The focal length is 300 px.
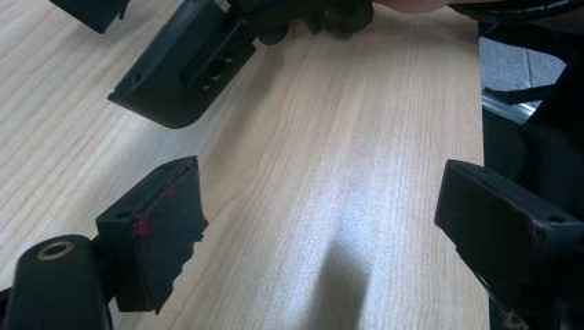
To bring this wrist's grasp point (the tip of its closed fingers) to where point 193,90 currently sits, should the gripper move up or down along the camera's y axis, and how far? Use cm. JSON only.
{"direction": "up", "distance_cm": 3.0}

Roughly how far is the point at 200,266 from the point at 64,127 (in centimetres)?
8.6

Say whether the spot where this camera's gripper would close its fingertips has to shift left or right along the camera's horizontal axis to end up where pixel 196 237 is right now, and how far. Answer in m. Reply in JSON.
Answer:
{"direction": "left", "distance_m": 0.039}

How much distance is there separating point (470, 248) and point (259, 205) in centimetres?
7.9

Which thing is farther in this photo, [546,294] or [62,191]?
[62,191]

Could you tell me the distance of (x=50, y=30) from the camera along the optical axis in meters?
0.152

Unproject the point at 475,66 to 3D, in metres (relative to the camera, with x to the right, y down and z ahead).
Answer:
(0.129, -0.070, 0.209)

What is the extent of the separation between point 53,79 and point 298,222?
0.132 meters

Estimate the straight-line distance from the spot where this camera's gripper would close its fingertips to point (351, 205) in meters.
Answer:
0.031

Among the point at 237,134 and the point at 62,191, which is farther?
the point at 237,134

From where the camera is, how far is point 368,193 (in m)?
0.142

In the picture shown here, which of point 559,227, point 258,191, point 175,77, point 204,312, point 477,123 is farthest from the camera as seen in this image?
point 477,123

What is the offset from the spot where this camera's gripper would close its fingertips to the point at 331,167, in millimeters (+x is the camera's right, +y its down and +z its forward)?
(9, -7, 32)

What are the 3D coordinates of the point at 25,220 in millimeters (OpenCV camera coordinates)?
(-97, 20, 108)

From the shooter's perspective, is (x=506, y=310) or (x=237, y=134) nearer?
(x=506, y=310)

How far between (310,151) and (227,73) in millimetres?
66

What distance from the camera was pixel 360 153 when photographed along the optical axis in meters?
0.152

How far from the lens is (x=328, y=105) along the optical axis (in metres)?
0.164

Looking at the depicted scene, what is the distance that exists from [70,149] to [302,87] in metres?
0.113

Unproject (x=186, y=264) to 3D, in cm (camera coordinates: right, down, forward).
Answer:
(-3.9, 3.7, 11.1)

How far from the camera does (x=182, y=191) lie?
0.083 metres

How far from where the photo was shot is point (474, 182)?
80mm

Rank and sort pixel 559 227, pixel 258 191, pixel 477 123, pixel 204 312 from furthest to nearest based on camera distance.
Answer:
pixel 477 123 > pixel 258 191 > pixel 204 312 > pixel 559 227

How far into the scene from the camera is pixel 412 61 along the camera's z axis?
198 millimetres

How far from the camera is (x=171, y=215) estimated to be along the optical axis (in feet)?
0.252

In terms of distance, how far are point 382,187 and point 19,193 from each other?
150 mm

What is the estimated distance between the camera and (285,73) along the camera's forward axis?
169 mm
